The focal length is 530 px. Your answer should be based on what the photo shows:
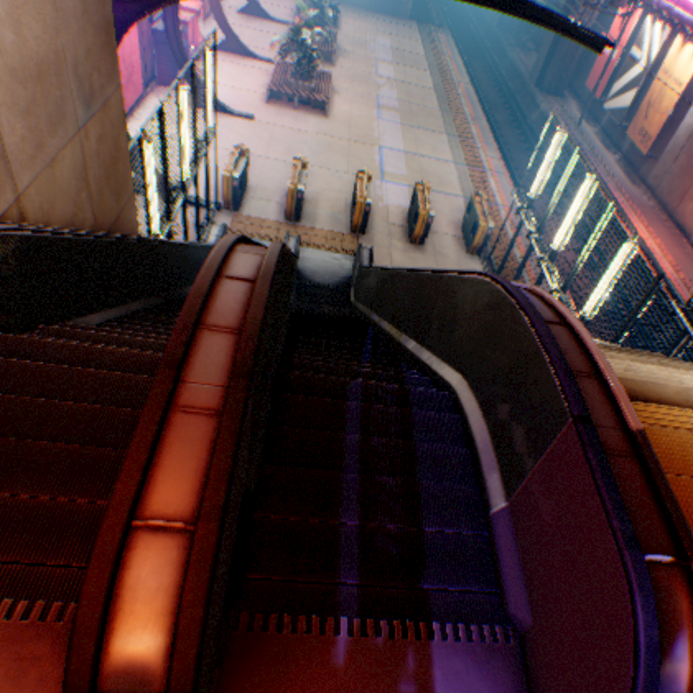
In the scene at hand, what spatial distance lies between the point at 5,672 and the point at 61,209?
495 cm

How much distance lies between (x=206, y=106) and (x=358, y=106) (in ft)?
44.9

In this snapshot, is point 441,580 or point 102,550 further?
point 441,580

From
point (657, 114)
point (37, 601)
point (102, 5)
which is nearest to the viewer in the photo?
point (37, 601)

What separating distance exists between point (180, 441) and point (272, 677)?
3.93ft

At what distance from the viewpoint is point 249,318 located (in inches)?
107

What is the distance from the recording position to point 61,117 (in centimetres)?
576

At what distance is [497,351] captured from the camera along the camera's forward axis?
3.60m

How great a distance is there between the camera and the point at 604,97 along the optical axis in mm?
29923

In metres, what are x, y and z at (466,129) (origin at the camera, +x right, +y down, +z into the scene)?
(5.97, -10.55, 26.12)

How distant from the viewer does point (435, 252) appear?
1733 cm

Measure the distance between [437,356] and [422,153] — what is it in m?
19.8

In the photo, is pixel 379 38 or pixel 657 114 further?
pixel 379 38

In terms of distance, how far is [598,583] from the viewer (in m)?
2.10

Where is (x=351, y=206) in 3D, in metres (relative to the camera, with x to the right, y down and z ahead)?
(0.24, -4.66, 18.11)

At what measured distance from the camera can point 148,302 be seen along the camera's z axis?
7.77 m

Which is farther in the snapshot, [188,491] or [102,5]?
[102,5]

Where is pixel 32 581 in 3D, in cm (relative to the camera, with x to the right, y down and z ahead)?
(-148, 113, 255)

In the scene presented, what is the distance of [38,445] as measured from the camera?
10.1 feet

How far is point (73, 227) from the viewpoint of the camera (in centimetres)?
632

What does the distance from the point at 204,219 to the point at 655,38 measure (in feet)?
76.4

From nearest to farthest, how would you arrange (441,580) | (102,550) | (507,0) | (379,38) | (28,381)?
1. (102,550)
2. (441,580)
3. (28,381)
4. (507,0)
5. (379,38)

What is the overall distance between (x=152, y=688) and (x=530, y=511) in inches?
77.8
